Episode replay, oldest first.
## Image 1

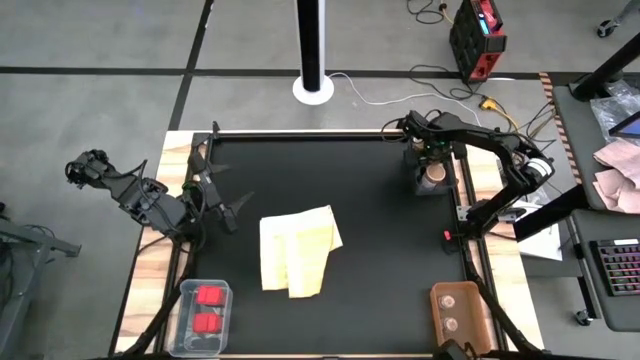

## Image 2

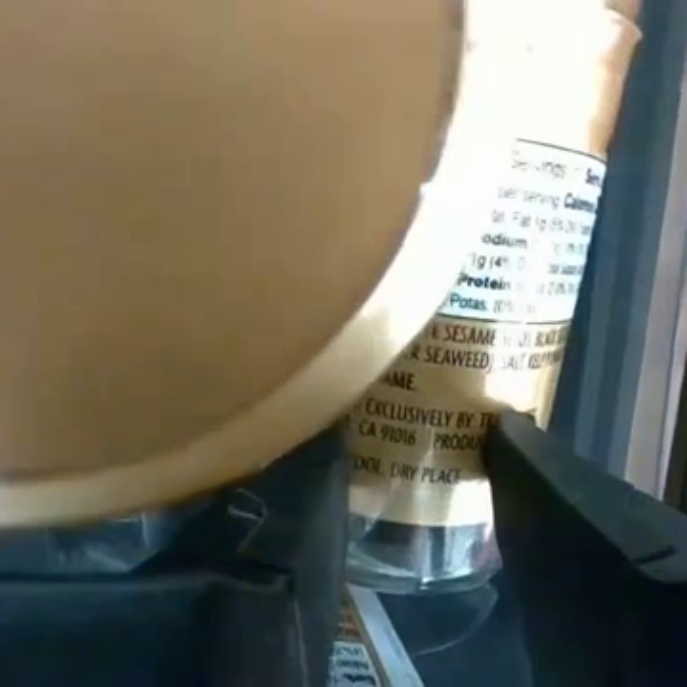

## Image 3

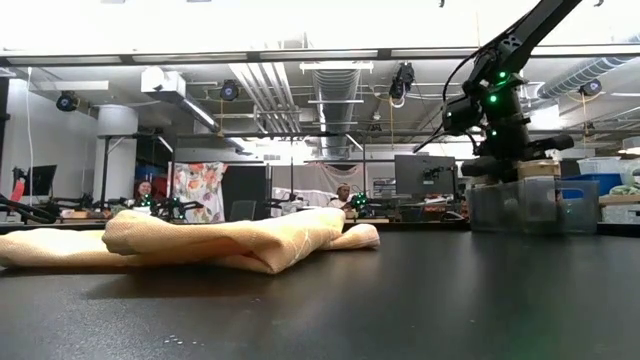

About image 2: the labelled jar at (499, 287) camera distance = 9.6cm
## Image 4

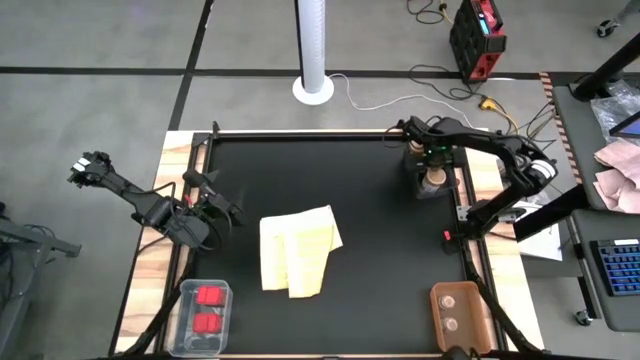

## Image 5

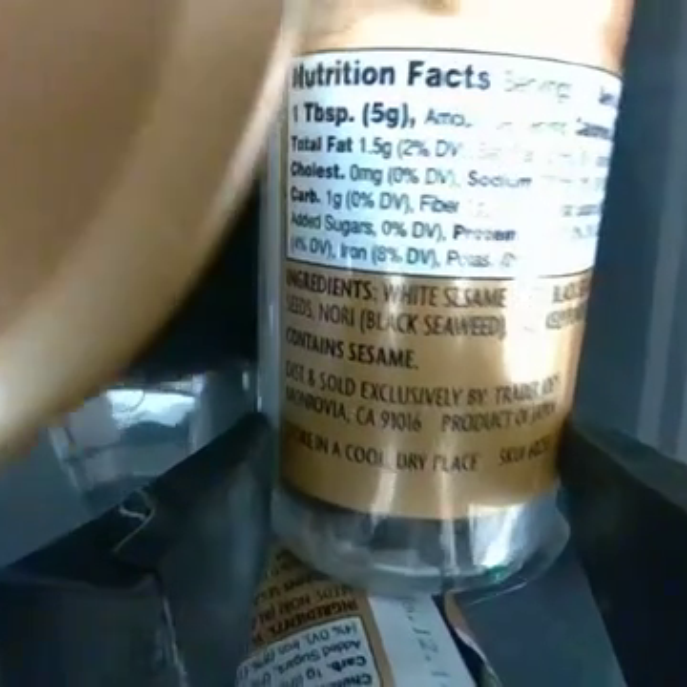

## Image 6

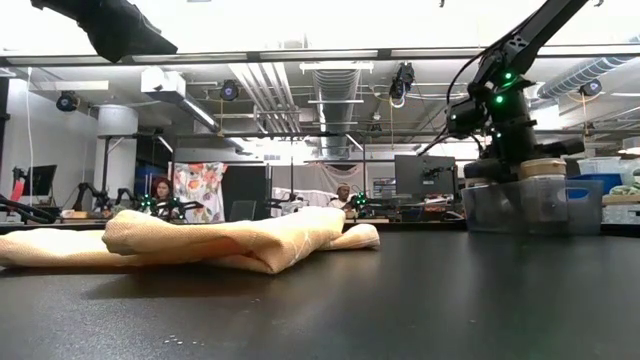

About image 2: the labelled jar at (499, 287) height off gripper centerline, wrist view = up: 3.0cm
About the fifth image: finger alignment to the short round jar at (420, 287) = left: 0.4cm, up: 3.3cm
